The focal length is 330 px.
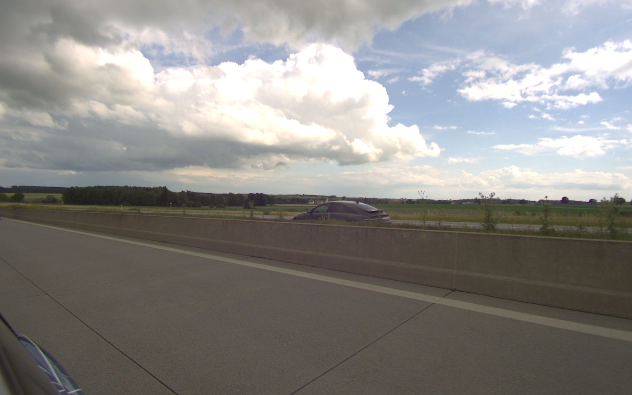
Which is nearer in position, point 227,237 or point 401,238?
point 401,238

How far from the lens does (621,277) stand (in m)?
4.17

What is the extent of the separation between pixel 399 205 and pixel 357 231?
18.9ft

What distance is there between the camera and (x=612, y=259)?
4.24 meters

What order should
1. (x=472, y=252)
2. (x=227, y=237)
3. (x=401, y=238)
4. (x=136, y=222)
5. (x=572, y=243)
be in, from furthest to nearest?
(x=136, y=222) > (x=227, y=237) > (x=401, y=238) > (x=472, y=252) > (x=572, y=243)

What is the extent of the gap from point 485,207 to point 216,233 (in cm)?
713

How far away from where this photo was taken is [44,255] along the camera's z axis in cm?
924

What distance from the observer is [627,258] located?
4147mm

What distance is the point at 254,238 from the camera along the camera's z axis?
8.73 meters

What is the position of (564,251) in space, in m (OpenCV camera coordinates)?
(3.37, 0.71, 4.56)

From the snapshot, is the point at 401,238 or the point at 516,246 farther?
the point at 401,238

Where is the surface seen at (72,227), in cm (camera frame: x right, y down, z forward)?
(-1428, 169, 1933)

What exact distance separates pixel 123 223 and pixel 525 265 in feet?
49.4

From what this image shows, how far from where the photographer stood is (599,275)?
14.1ft

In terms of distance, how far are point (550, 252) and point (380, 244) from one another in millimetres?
2659

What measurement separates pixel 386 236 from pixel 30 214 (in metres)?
33.2

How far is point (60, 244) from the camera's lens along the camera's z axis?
38.6ft

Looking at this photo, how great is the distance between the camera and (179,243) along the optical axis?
11.1m

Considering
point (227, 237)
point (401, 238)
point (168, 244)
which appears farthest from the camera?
point (168, 244)

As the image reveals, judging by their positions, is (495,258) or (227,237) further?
(227,237)

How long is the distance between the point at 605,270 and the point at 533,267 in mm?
765

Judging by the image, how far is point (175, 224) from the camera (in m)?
11.6

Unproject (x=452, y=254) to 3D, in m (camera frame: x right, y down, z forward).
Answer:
(2.20, 0.88, 5.40)
